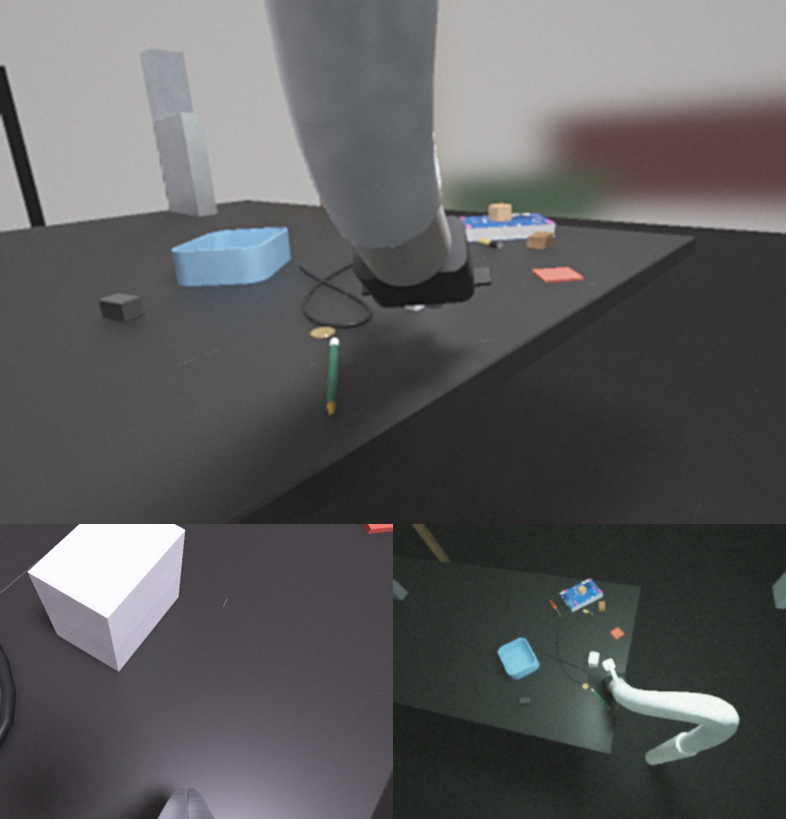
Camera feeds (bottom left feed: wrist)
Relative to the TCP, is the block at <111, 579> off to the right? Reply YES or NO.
NO
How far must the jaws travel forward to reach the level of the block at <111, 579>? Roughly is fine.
approximately 5 cm
